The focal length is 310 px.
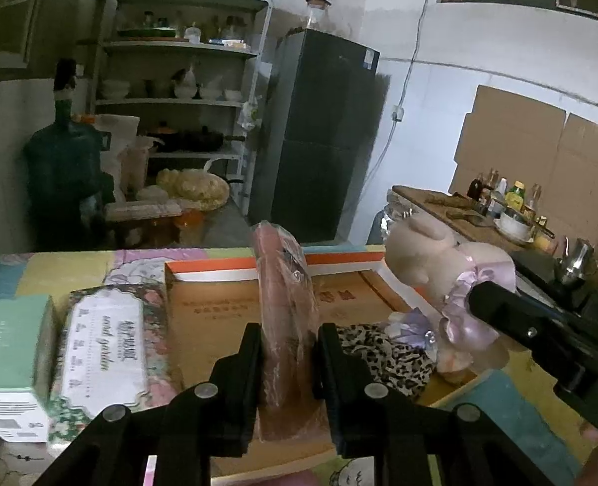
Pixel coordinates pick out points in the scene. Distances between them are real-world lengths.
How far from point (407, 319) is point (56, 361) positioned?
305 millimetres

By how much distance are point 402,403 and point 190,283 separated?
0.288m

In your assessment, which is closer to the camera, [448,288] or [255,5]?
[448,288]

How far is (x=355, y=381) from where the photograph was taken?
8.2cm

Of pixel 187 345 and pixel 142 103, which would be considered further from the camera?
pixel 142 103

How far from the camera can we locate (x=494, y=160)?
1280mm

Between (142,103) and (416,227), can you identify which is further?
(142,103)

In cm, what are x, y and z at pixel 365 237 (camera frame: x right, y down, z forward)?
(50.9, -4.1, 230.2)

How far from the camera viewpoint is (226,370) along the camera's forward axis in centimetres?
8.7

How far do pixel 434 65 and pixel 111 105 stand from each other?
2017 mm

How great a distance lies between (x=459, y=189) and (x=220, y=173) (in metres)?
1.511

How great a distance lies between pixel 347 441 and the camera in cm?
6.3

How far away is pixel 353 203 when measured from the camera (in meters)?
2.364

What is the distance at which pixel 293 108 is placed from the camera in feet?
5.604

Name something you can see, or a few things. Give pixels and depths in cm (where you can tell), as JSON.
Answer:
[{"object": "mint green box", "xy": [10, 348]}, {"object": "water jug", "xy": [65, 174]}, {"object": "leopard-print cloth", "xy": [390, 356], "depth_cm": 24.3}, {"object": "dark fridge", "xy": [315, 129], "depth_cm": 185.2}, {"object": "counter", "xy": [466, 227], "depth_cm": 97.4}, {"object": "shallow cardboard box", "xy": [207, 319], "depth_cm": 27.9}]

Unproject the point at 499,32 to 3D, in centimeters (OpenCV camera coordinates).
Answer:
(110.2, -116.5, 109.7)

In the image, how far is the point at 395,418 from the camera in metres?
0.064

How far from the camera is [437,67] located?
1.530 m
